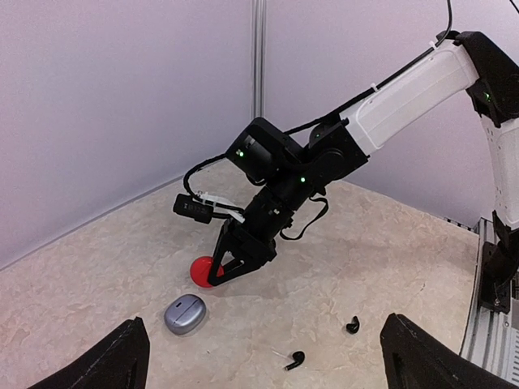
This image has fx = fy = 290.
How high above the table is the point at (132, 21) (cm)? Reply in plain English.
It's 40.2 cm up.
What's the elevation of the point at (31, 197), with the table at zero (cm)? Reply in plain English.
It's 9.5 cm up.
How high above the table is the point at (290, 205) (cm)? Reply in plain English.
Its height is 14.4 cm.
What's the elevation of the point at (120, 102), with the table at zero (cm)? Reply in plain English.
Its height is 22.4 cm.
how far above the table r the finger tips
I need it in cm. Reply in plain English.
The drop is 25.5 cm.
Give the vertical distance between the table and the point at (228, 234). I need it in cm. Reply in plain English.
Its height is 11.0 cm.
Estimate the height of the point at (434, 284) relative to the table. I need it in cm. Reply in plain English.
Its height is 0.0 cm.
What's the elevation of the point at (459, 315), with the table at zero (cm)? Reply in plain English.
It's 0.0 cm up.
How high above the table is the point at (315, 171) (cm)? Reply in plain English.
It's 19.7 cm up.
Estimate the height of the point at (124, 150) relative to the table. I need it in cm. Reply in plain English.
Its height is 11.0 cm.
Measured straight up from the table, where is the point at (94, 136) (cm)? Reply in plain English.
Its height is 16.7 cm.
